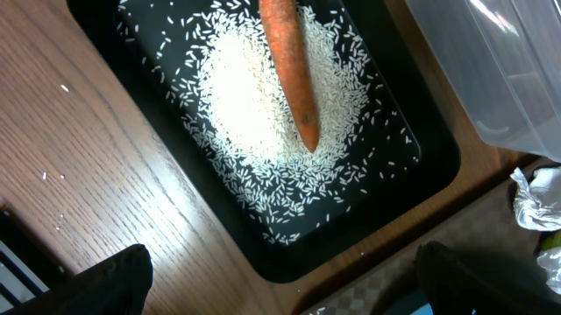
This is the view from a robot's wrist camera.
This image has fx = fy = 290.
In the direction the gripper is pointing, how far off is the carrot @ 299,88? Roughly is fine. Approx. 15 cm.
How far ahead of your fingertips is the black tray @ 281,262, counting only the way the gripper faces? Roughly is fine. Approx. 11 cm.
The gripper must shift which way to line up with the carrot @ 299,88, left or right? Right.
